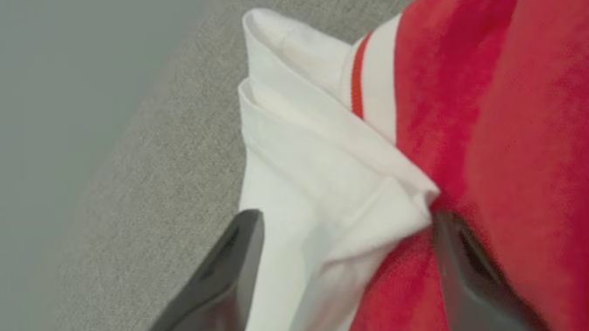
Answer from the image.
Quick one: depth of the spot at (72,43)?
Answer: 51 centimetres
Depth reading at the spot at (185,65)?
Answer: 24 centimetres
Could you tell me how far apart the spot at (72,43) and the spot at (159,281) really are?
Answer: 43 centimetres
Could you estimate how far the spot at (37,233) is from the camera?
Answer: 62 centimetres
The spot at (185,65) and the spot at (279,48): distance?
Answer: 12 centimetres
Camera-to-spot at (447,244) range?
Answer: 9 centimetres
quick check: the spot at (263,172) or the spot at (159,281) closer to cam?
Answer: the spot at (263,172)
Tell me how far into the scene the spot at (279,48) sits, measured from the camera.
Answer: 14 centimetres
